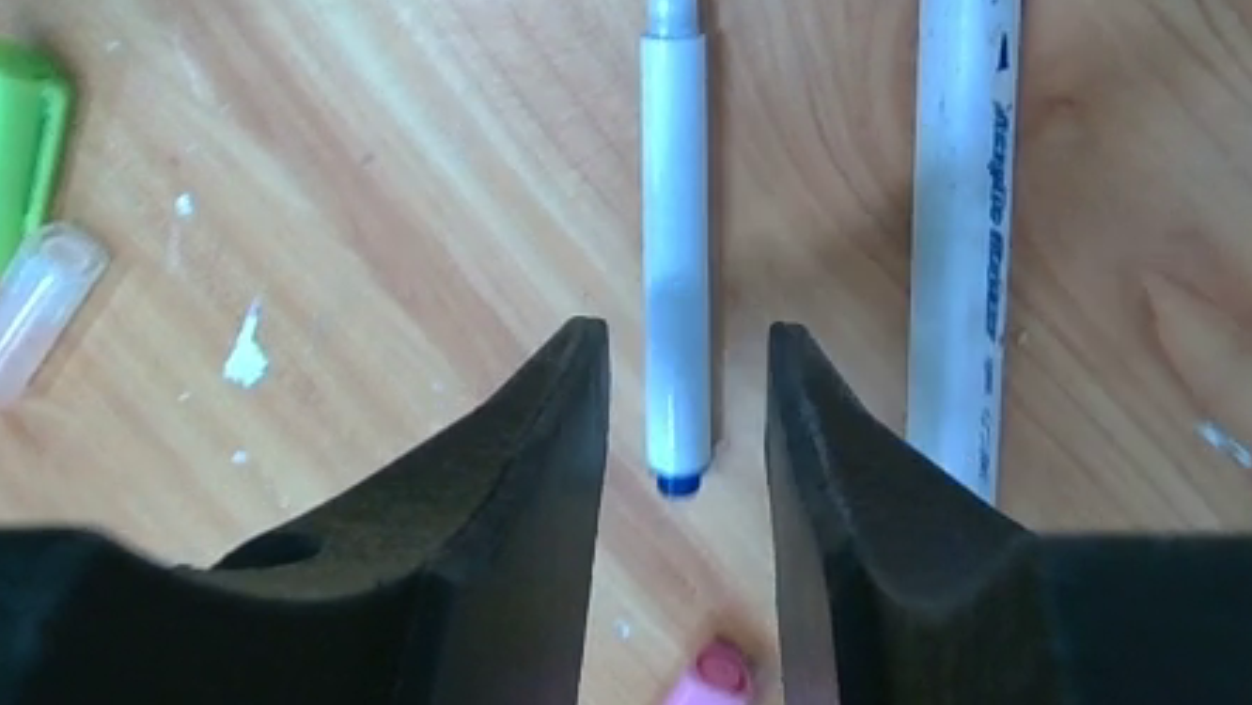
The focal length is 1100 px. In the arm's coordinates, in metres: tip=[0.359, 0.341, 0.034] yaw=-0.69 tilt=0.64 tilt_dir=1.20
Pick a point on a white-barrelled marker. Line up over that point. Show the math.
White-barrelled marker: at (675, 128)
Going straight down, the gripper lands at: (714, 311)
Gap right in the picture ≈ -0.006 m
Gap up in the picture ≈ 0.028 m
Picture right, in the arm's axes = (cos(yaw), sin(yaw)) = (cos(-0.69), sin(-0.69)) = (0.771, -0.637)
Picture up, in the arm's axes = (-sin(yaw), cos(yaw)) = (0.637, 0.771)
Move = gap right * picture right + gap up * picture up = -0.006 * (0.771, -0.637) + 0.028 * (0.637, 0.771) = (0.013, 0.025) m
New position = tip + move = (0.359, 0.341) + (0.013, 0.025) = (0.372, 0.366) m
Distance to move = sqrt(0.013^2 + 0.025^2) = 0.028 m
Lined up to begin with (within 0.02 m)? 0.028 >= 0.02, so no
